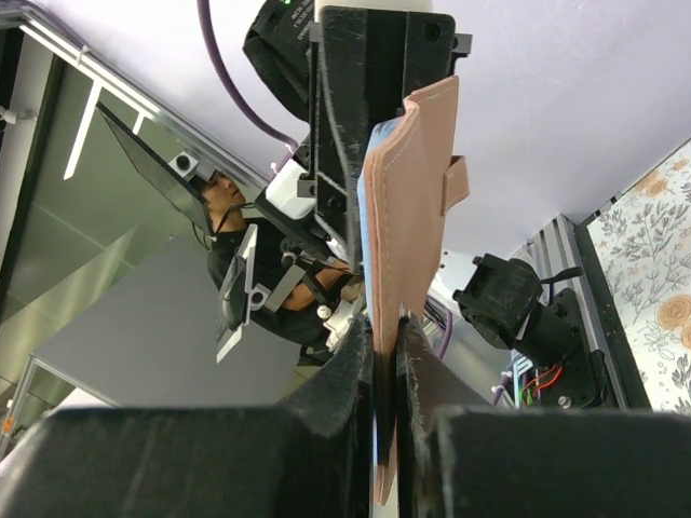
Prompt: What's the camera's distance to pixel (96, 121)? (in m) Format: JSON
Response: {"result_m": 2.811}

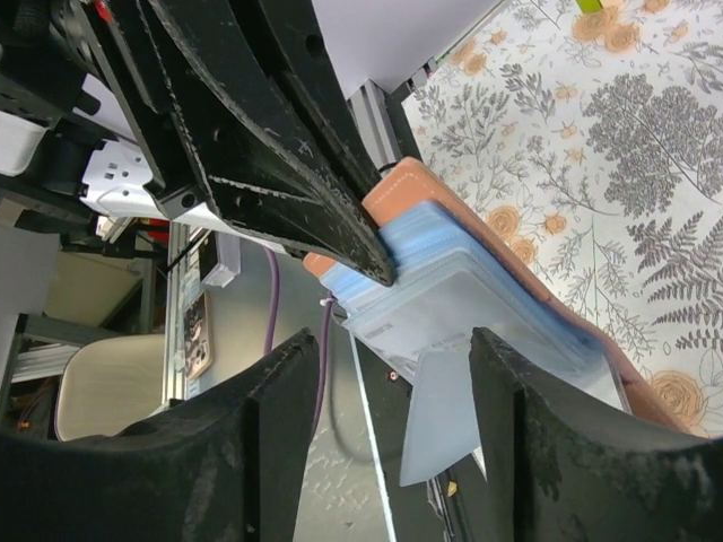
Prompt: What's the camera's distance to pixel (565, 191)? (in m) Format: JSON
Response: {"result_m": 0.430}

